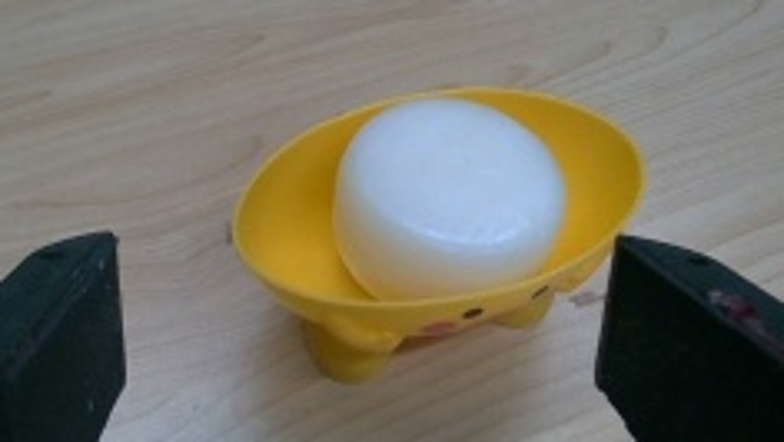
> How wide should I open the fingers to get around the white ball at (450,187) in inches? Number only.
2.5
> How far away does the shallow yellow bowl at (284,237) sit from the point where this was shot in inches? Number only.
8.6
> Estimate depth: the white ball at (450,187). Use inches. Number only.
7.8
